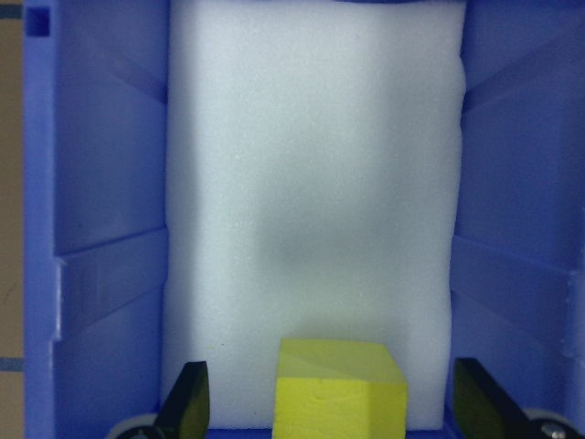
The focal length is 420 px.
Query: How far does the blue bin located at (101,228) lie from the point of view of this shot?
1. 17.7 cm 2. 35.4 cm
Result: 1. 17.7 cm
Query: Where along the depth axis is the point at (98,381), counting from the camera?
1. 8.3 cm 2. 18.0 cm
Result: 2. 18.0 cm
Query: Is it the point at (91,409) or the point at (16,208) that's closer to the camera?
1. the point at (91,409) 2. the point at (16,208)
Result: 1. the point at (91,409)
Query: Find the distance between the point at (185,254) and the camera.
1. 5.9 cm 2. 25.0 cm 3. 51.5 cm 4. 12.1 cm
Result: 2. 25.0 cm
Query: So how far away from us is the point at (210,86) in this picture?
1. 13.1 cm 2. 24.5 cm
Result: 2. 24.5 cm
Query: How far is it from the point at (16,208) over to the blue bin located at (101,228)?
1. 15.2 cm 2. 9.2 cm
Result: 1. 15.2 cm
